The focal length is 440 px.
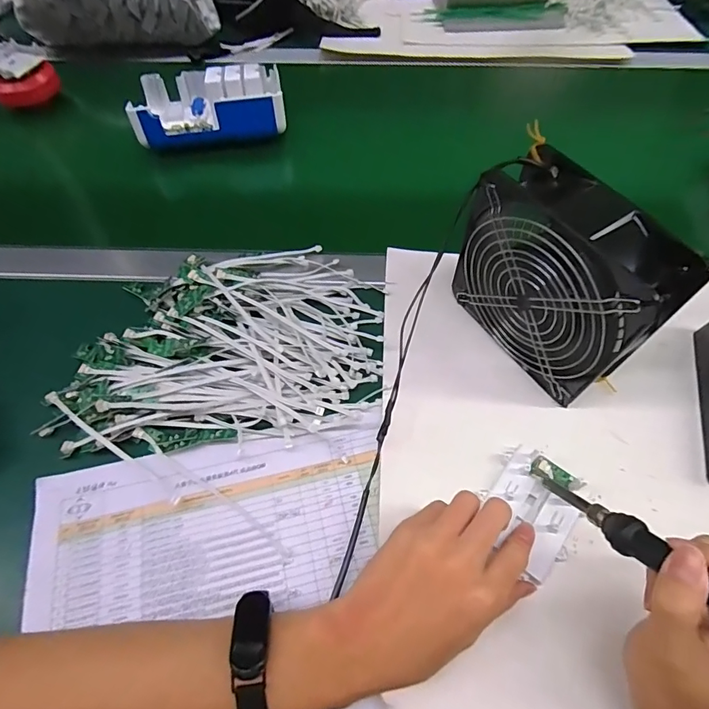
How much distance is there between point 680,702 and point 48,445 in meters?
0.44

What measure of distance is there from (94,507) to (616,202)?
1.402ft

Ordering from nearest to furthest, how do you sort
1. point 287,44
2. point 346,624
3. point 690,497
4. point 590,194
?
point 346,624 → point 590,194 → point 690,497 → point 287,44

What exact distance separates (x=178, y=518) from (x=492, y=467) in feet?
0.79

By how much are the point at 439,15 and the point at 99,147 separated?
59.1 cm

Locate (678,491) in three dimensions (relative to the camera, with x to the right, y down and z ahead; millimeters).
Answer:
(247, 105, 337)

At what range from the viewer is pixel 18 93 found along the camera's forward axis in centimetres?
56.7

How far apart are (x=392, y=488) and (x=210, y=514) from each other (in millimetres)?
138

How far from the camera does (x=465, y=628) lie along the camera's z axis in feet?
0.80

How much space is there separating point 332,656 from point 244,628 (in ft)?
0.17

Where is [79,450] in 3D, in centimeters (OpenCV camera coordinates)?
(-21.7, 7.6, 34.8)

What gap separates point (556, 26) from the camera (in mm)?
697

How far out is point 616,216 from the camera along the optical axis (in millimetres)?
279

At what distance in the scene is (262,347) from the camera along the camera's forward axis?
1.243 ft

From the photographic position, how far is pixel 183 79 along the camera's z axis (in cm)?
58.2

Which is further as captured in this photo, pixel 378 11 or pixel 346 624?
pixel 378 11

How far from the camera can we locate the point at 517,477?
0.34m

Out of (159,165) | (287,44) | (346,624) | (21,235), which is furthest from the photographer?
(21,235)

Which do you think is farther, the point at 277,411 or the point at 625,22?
the point at 625,22

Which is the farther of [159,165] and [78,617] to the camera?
[159,165]

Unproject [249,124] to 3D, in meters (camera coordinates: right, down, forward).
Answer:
(-0.129, -0.282, 0.541)

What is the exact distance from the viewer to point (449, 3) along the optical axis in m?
0.71

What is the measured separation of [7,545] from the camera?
0.33 metres
